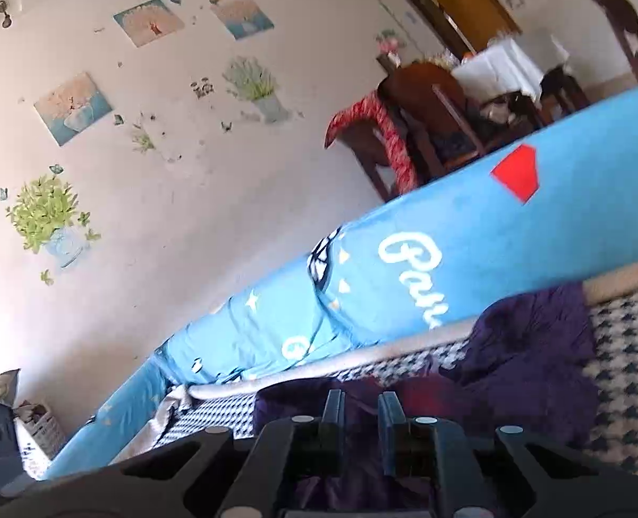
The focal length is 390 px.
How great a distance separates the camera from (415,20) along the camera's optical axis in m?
2.84

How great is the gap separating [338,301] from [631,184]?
1.429ft

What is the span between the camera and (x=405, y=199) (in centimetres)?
51.3

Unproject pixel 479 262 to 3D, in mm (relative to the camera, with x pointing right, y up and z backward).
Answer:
(189, -1, -440)

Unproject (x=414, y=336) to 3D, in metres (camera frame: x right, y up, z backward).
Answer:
(0.129, -0.104, -0.515)

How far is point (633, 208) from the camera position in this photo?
30.6 centimetres

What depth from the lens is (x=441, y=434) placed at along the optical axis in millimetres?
82

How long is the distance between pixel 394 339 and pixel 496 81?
61.77 inches

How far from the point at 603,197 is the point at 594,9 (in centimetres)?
370.7

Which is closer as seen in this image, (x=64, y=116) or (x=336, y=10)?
(x=64, y=116)

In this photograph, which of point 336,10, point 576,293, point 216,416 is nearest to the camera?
point 576,293

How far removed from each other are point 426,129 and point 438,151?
114 mm

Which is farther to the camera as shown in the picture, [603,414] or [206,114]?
[206,114]

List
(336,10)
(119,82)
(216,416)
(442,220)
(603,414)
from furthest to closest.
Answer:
(336,10) → (119,82) → (216,416) → (442,220) → (603,414)

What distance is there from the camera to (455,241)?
454 mm

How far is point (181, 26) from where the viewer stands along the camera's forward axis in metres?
1.83

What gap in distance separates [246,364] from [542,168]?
67.8 cm

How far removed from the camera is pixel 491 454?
0.07m

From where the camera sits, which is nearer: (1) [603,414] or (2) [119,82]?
(1) [603,414]

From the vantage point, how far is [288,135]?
2007 millimetres

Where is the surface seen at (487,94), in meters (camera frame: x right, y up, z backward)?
(0.764, 0.798, -1.621)

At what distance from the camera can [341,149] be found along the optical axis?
2127 millimetres

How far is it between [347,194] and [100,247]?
49.13 inches
